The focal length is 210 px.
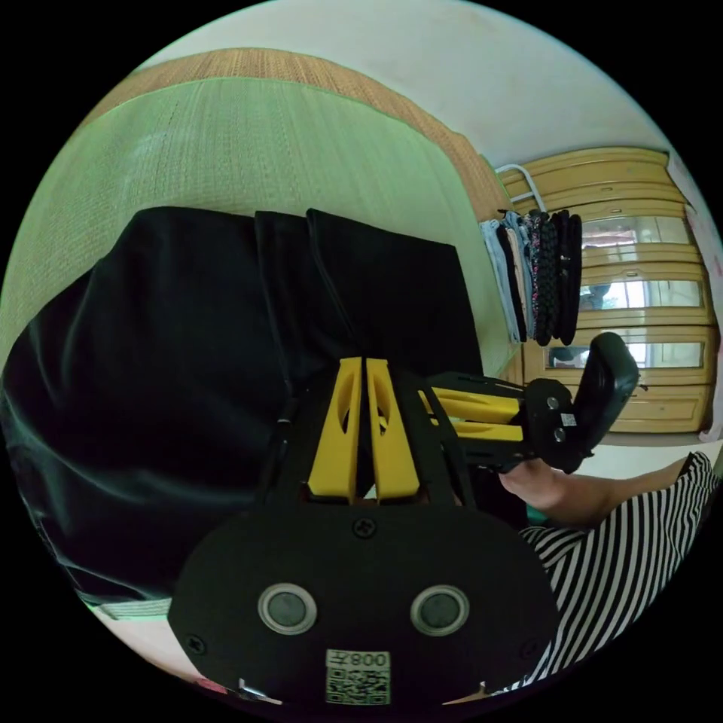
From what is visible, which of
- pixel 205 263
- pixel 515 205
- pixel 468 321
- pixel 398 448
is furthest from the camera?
pixel 515 205

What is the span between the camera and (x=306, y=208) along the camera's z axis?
20.8 cm

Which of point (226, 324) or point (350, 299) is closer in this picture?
point (226, 324)

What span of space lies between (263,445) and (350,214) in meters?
0.303

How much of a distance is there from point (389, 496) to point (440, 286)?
1.182 ft

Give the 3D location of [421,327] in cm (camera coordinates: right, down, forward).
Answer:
(8.6, -6.6, 31.7)

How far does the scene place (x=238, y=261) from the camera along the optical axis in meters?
0.154

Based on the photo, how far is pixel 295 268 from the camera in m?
0.193

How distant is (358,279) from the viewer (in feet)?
0.808

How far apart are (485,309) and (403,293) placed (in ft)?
1.242

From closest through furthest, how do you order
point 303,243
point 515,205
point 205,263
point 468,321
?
point 205,263, point 303,243, point 468,321, point 515,205

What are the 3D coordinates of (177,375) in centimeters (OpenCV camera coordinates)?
(-15.5, 0.5, 13.3)

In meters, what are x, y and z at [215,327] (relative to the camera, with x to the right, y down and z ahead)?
(-0.127, -0.036, 0.152)

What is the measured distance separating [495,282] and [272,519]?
2.676 feet

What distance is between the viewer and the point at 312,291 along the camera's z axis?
0.692 feet

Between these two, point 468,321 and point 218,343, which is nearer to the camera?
point 218,343

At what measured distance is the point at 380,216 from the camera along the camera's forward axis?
0.282m

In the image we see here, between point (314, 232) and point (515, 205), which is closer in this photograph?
point (314, 232)

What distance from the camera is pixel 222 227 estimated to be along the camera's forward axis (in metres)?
0.138

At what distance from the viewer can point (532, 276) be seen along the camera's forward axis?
0.538 metres

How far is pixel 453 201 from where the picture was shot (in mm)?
456

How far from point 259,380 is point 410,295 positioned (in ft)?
0.775

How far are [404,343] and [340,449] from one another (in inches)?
9.44
